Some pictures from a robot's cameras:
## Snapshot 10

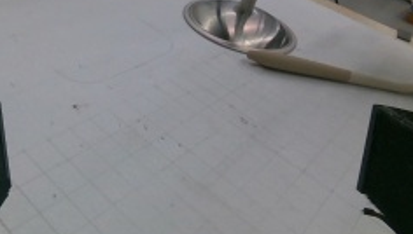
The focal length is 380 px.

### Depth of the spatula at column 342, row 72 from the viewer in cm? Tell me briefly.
About 44.9 centimetres.

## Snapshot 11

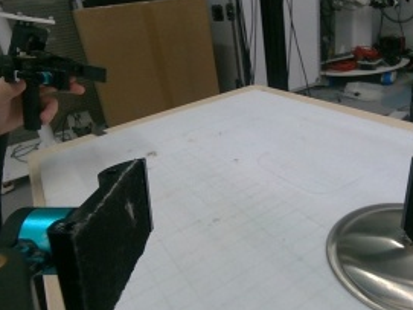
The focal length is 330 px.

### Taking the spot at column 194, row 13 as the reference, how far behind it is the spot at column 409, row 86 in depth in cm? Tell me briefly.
The gap is 51.5 centimetres.

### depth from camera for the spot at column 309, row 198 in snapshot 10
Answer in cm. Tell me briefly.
Its depth is about 29.7 centimetres.

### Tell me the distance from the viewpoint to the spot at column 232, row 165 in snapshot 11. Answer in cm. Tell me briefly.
The camera is 48.2 centimetres from the spot at column 232, row 165 in snapshot 11.

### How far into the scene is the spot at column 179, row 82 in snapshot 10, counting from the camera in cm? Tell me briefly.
That's 36.3 centimetres.

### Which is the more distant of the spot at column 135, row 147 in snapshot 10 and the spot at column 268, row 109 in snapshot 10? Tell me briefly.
Farther: the spot at column 268, row 109 in snapshot 10

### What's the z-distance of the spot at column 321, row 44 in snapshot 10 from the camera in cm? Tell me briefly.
About 52.9 centimetres.

